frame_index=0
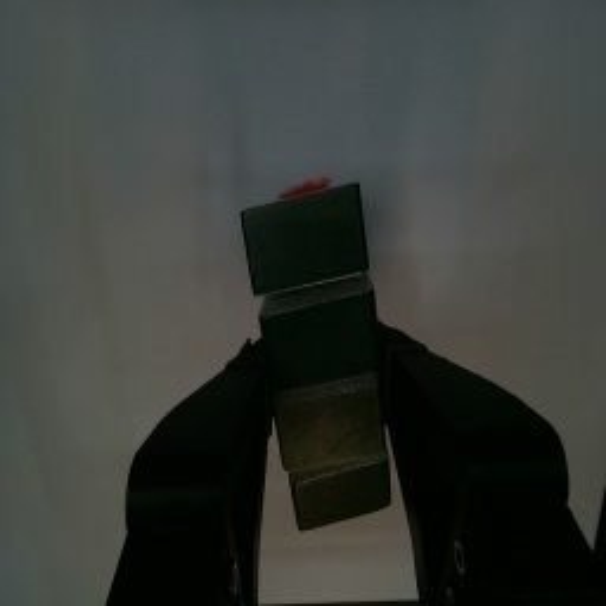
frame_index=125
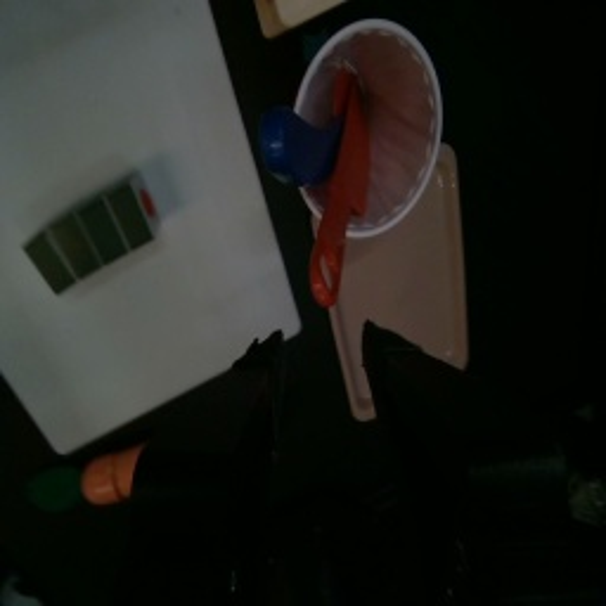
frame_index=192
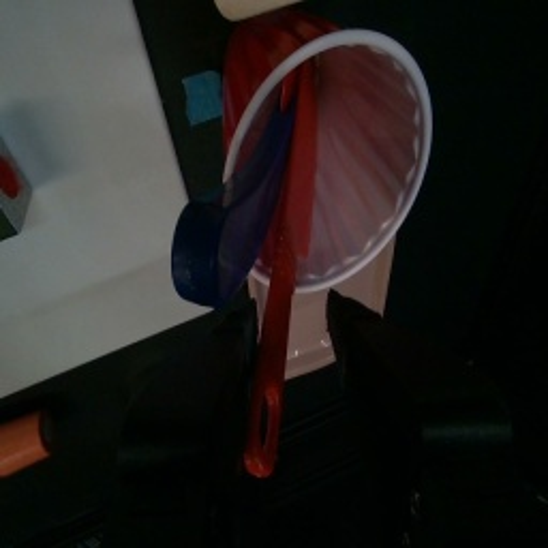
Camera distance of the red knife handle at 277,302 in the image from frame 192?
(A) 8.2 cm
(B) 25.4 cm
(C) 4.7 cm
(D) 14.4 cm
D
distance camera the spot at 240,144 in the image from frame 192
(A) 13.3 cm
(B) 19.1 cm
A
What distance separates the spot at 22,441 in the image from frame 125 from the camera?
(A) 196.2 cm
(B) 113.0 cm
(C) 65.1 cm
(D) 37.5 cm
D
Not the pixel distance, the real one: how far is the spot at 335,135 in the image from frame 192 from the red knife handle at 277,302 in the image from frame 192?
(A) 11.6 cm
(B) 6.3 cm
A
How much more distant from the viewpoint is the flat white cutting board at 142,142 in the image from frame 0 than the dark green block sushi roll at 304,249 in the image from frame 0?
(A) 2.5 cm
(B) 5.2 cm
B
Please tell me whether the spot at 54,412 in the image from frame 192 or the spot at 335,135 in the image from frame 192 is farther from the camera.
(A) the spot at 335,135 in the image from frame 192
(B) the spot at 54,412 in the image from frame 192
B
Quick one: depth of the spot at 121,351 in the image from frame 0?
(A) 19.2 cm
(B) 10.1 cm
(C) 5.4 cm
A
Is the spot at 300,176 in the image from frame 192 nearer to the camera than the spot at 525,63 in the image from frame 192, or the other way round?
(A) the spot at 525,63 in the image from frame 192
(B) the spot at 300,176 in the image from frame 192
B
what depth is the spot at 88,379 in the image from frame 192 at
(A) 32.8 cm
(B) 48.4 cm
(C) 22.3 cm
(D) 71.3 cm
A
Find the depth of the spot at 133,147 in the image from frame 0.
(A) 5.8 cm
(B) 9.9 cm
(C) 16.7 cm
C
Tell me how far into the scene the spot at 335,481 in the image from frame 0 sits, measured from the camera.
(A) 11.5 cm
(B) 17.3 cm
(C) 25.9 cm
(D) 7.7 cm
A
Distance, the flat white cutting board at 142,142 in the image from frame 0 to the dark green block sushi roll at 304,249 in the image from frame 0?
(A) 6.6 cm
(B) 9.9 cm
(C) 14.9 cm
B
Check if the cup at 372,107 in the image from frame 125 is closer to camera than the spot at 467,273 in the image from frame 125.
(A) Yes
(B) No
A
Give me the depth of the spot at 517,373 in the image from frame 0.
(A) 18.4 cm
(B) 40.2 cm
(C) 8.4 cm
A
